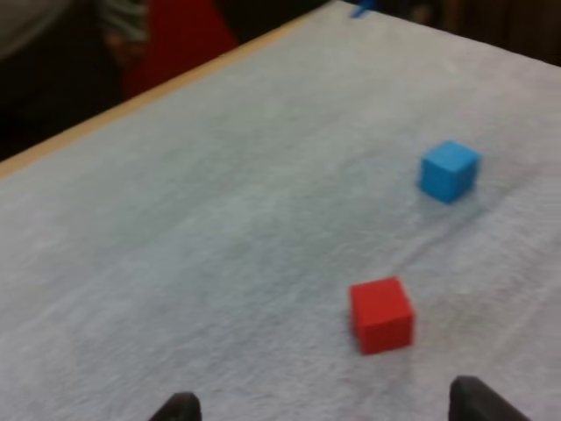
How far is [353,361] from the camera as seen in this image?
36.5 cm

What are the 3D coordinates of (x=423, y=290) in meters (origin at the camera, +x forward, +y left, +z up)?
(0.397, -0.098, -0.052)

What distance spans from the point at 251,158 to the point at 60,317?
21.7 centimetres

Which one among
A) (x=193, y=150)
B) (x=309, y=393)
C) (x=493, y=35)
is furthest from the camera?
(x=493, y=35)

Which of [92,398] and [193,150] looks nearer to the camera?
[92,398]

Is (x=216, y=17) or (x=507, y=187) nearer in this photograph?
(x=507, y=187)

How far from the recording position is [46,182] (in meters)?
0.519

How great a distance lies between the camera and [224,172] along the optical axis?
1.653 ft

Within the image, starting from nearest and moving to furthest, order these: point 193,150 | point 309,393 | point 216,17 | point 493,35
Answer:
point 309,393
point 193,150
point 216,17
point 493,35

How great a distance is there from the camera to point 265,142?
52.7 centimetres

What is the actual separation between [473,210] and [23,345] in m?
0.366

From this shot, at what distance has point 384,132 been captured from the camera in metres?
0.519

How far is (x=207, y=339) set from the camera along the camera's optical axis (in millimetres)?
387

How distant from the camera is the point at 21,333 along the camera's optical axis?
407 millimetres

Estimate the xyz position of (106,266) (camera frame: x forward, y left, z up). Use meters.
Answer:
(0.442, 0.153, -0.038)

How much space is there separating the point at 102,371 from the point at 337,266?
18.8 cm

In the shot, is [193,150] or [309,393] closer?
[309,393]

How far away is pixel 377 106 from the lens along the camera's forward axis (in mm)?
547

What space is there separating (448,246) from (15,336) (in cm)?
33.9

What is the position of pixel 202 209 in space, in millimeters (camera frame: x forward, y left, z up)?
(474, 79, 10)

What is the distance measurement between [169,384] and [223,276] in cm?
9.2

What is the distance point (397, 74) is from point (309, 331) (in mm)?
325

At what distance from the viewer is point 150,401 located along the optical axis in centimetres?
36.1
